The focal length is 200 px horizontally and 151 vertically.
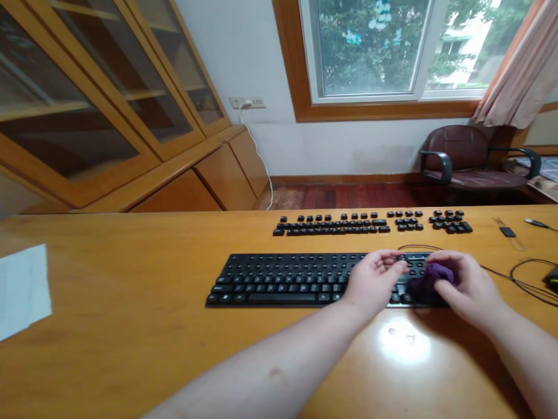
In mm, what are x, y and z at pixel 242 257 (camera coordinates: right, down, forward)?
(-70, 135, 473)

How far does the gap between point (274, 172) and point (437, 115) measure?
148.2 cm

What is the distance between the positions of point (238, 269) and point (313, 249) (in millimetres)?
156

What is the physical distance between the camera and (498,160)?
1.08 metres

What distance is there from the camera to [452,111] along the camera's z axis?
3.777 ft

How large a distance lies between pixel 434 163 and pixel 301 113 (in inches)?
41.37

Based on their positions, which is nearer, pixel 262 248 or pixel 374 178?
pixel 262 248

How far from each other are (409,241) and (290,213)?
31.6 cm

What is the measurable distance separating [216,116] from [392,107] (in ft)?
4.05

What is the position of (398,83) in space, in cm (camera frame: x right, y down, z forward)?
(330.5, -475.1, 486.7)

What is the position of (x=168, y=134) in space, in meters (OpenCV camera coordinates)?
(-0.783, -0.749, 1.750)

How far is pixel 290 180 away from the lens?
1999 mm

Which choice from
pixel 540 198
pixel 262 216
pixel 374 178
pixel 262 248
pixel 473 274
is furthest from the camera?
pixel 374 178

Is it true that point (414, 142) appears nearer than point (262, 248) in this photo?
No

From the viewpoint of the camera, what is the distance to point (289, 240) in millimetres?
487

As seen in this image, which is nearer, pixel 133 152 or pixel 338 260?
pixel 338 260

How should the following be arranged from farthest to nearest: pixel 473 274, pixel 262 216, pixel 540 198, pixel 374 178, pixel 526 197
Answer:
pixel 374 178 > pixel 526 197 > pixel 540 198 > pixel 262 216 > pixel 473 274

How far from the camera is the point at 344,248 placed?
1.402ft

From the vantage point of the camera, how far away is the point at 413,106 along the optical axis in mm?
1199

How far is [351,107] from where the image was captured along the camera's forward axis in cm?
133.9

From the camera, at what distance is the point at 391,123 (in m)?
1.36

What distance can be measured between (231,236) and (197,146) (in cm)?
94.7

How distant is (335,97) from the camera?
1.28 meters
